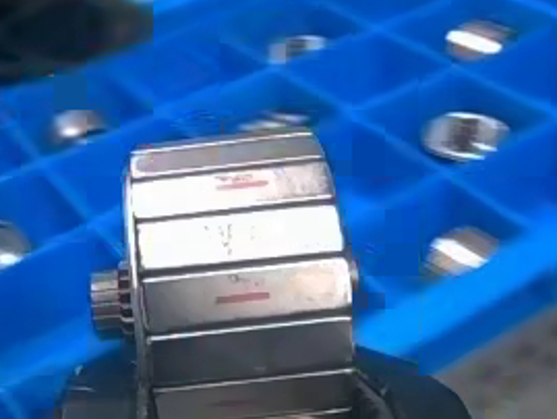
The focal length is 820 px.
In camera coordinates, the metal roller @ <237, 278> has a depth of 89 mm.
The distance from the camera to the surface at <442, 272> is 292 mm.
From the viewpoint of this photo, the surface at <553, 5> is 378 mm away.
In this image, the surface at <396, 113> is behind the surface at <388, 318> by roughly 115 mm.
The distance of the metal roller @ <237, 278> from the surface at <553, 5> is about 326 mm.
